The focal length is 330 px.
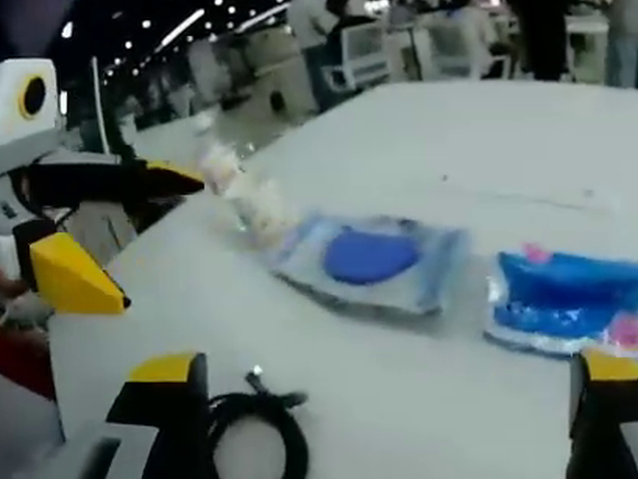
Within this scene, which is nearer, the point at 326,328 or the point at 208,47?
the point at 326,328

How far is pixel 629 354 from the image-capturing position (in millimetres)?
142

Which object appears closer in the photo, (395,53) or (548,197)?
(548,197)

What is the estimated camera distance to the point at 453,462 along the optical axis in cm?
15.7

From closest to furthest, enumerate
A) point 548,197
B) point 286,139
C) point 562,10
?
point 548,197 < point 286,139 < point 562,10

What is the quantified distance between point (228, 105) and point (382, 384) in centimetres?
558.7

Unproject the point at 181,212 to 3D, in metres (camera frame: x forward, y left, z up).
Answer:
(0.637, 0.284, 0.049)

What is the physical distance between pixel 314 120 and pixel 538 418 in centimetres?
86.2

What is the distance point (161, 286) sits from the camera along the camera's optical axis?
0.44 meters

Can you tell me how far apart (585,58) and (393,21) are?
2.00 m

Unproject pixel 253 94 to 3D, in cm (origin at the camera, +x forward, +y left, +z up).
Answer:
(495.0, 114.4, 230.0)

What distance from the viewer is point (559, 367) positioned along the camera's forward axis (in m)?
0.17

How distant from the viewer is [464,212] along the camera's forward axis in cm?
34.5

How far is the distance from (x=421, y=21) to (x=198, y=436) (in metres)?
3.71

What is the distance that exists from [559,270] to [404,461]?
6.80 inches

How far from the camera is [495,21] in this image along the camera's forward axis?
1914 mm

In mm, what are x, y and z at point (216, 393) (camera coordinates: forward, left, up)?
(261, 96, -135)

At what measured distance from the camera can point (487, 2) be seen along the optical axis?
2.16 meters

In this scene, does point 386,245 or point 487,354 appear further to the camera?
point 386,245

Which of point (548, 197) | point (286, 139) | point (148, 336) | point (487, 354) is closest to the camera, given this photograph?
point (487, 354)

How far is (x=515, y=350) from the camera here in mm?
198

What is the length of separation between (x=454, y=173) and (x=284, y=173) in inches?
12.58

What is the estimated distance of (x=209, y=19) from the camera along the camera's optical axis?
4341 millimetres
